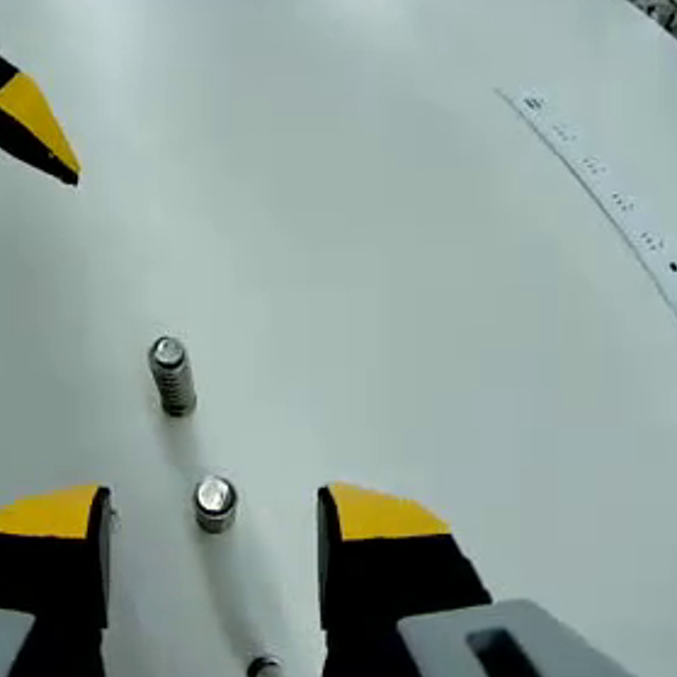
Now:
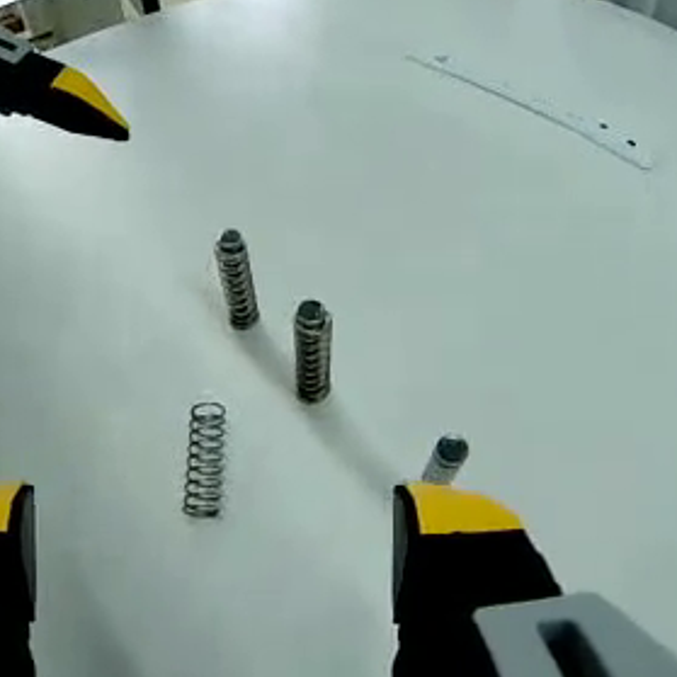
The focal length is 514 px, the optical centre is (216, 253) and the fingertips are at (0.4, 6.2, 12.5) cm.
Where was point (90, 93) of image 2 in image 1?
[39, 119]
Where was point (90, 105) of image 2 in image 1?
[35, 136]
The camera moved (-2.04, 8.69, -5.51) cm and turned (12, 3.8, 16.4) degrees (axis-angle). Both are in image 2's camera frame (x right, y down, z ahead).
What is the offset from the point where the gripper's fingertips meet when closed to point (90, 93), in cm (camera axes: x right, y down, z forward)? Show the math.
Same point in image 1: (39, 119)
Lens distortion: large, but it has little effect on this depth
With the camera's turn undone = (39, 119) rotated by (-12, -3.8, -16.4) degrees = (-11, 286)
Shift in y = 286 - 93 = 193 px
Pixels from centre = 286 - 253 = 33 px
Depth = (focal length × move down - pixels from centre × move ahead) / shift = (514 × 8.69 - 33 × (-5.51)) / 193 = (4466.66 - (-181.83)) / 193 = 4648.49 / 193 = 24.1 cm
Right of the camera ≈ -6.2 cm
Down from the camera ≈ -7.9 cm
From the fingertips = (right, down, depth) - fingertips = (-6.2, -7.9, 24.1) - (0.4, 6.2, 12.5) = (-6.6, -14.1, 11.6) cm
Between the fingers? no
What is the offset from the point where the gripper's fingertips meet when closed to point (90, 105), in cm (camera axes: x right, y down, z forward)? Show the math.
Same point in image 1: (35, 136)
Lens distortion: large, but it has little effect on this depth
With the camera's turn undone = (35, 136) rotated by (-12, -3.8, -16.4) degrees = (-12, 304)
Shift in y = 304 - 105 = 199 px
Pixels from centre = 304 - 253 = 51 px
Depth = (focal length × move down - pixels from centre × move ahead) / shift = (514 × 8.69 - 51 × (-5.51)) / 199 = (4466.66 - (-281.01)) / 199 = 4747.67 / 199 = 23.9 cm
Right of the camera ≈ -6.2 cm
Down from the camera ≈ -7.2 cm
From the fingertips = (right, down, depth) - fingertips = (-6.2, -7.2, 23.9) - (0.4, 6.2, 12.5) = (-6.6, -13.4, 11.4) cm
Between the fingers? no
